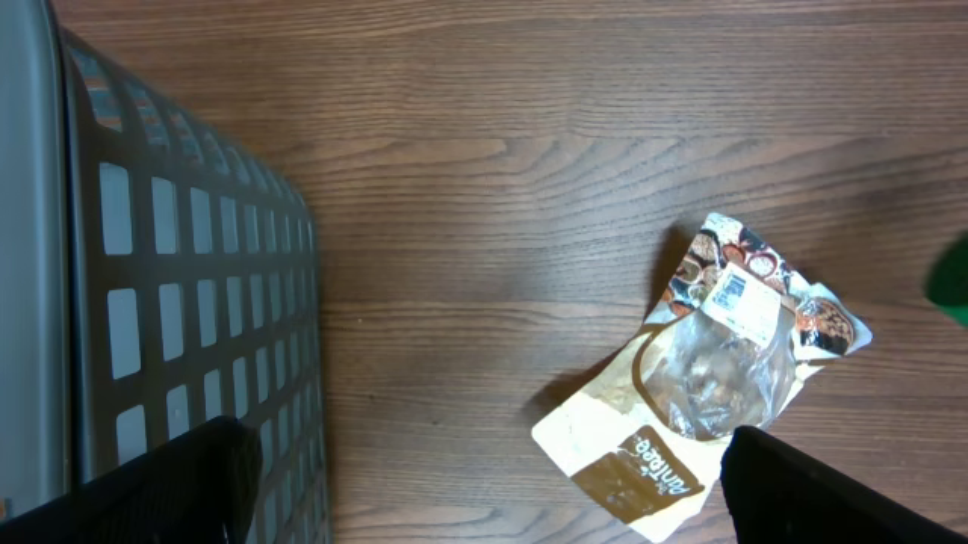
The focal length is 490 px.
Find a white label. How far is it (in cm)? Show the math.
Location: (741, 302)
Opposite edges: (715, 286), (775, 323)
Apparent size = √((775 - 715)² + (323 - 286)²) = 70 px
True size ≈ 4.7 cm
Depth = focal length × true size / apparent size = 490 × 4.7 / 70 = 32.9 cm
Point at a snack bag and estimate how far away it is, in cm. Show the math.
Location: (707, 375)
Opposite edges: (601, 505), (795, 271)
Apparent size = √((795 - 601)² + (505 - 271)²) = 304 px
True size ≈ 20.9 cm
Depth = focal length × true size / apparent size = 490 × 20.9 / 304 = 33.7 cm
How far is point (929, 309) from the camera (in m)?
0.361
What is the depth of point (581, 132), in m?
0.366
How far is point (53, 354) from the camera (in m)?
0.103
